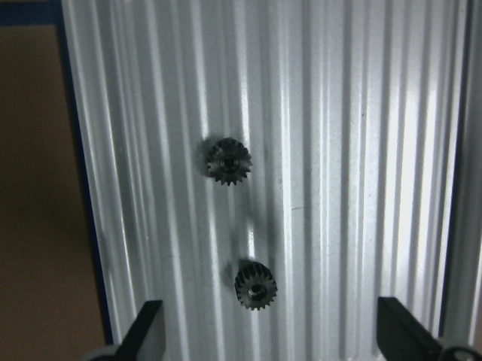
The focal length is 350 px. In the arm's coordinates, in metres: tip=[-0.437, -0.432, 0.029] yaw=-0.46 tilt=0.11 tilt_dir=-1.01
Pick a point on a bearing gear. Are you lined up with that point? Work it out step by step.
Bearing gear: at (254, 283)
Spot straight below the gripper: (260, 282)
Error right in the picture ~ -0.003 m
Error up in the picture ~ 0.000 m
Picture right, in the arm's axes = (cos(yaw), sin(yaw)) = (cos(-0.46), sin(-0.46)) = (0.896, -0.444)
Picture up, in the arm's axes = (-sin(yaw), cos(yaw)) = (0.444, 0.896)
Move = error right * picture right + error up * picture up = -0.003 * (0.896, -0.444) + 0.000 * (0.444, 0.896) = (-0.003, 0.001) m
New position = tip + move = (-0.437, -0.432) + (-0.003, 0.001) = (-0.440, -0.431) m
Length of the move = sqrt((-0.003)**2 + 0.001**2) = 0.003 m
Lined up (within 0.02 m)? 0.003 < 0.02, so yes
